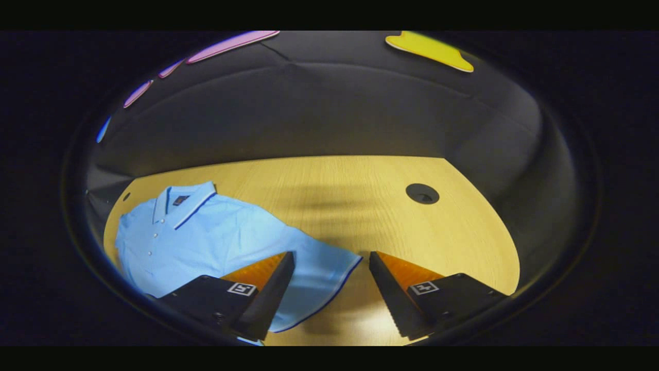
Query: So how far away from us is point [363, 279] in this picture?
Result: 12.8 centimeters
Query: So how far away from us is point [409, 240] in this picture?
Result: 15.4 centimeters
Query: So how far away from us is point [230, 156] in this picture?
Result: 29.8 centimeters
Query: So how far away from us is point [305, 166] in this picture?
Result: 28.0 centimeters
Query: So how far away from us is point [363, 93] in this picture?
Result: 18.5 centimeters
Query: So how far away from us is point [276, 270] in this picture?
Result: 10.5 centimeters
